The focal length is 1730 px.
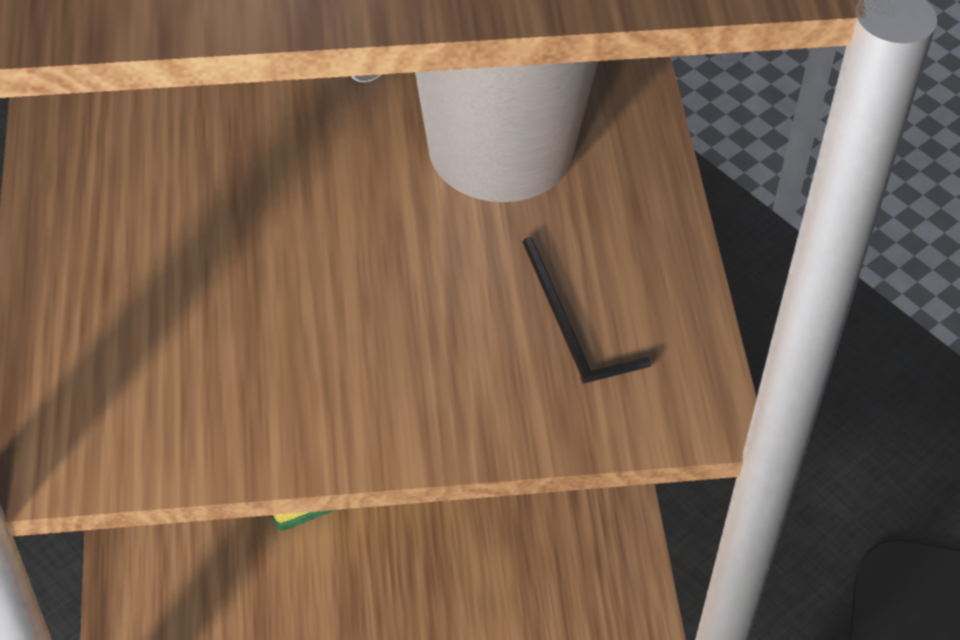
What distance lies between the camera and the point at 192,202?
1.955 feet

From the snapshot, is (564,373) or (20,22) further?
(564,373)

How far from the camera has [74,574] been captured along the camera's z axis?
93.0cm

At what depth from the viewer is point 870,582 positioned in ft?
3.035

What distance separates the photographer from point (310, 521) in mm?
731

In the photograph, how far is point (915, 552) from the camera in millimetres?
937

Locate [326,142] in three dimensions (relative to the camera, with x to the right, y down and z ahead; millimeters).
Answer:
(-55, -63, 615)

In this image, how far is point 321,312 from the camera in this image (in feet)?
1.862

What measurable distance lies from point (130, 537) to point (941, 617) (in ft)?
1.441

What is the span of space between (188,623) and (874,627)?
1.276 ft

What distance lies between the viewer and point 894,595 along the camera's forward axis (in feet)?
3.020

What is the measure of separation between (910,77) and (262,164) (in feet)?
0.903

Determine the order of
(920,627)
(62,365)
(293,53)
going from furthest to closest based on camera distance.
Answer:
(920,627) > (62,365) > (293,53)

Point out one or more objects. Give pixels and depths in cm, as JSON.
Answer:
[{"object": "hex key", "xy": [568, 329], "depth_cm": 56.1}]

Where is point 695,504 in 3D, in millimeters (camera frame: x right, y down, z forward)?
(120, 103, 965)

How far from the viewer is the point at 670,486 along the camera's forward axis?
972mm

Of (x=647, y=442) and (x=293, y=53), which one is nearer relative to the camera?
(x=293, y=53)

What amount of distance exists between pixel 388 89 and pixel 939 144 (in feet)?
5.994
